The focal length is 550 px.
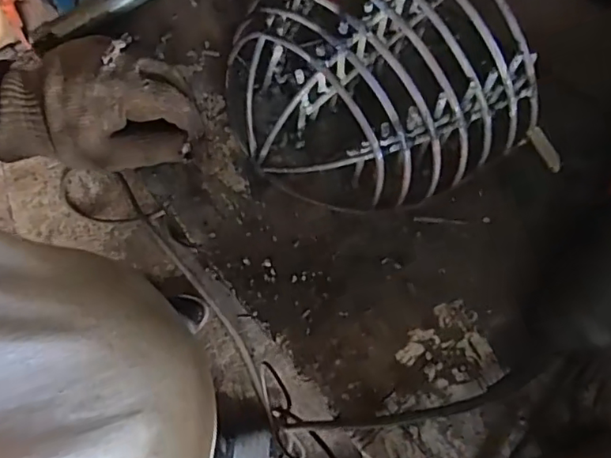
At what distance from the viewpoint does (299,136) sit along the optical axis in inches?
17.25

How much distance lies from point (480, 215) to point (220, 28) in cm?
26.6

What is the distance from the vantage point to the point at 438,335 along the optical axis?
0.414 meters

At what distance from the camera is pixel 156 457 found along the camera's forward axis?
0.292 metres

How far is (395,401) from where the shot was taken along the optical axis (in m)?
0.399

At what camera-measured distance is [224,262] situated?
41.1 centimetres

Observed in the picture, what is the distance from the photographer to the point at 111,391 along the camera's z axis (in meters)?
0.277

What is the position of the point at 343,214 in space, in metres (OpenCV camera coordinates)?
(0.029, -0.012, 0.429)

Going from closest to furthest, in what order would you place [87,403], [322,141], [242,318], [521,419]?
[87,403], [521,419], [322,141], [242,318]

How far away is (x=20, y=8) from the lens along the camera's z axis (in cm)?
113.8

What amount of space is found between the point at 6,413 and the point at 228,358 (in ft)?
3.434

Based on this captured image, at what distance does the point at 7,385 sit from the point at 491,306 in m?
0.325

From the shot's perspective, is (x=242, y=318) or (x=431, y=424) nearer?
(x=431, y=424)

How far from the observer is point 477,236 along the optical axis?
434 mm

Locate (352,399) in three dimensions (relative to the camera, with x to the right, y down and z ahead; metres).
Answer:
(0.033, 0.119, 0.397)

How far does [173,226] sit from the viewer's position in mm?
1307

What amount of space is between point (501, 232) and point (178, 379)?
0.265 metres

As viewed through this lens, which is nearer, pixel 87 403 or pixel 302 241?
pixel 87 403

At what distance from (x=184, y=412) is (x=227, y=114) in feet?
0.745

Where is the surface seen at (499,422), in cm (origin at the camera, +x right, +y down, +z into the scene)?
(13.7, 13.5, 40.2)

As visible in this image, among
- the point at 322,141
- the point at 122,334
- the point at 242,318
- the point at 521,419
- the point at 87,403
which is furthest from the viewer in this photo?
the point at 242,318

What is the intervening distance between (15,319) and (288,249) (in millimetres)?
204

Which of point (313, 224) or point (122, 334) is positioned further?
point (313, 224)
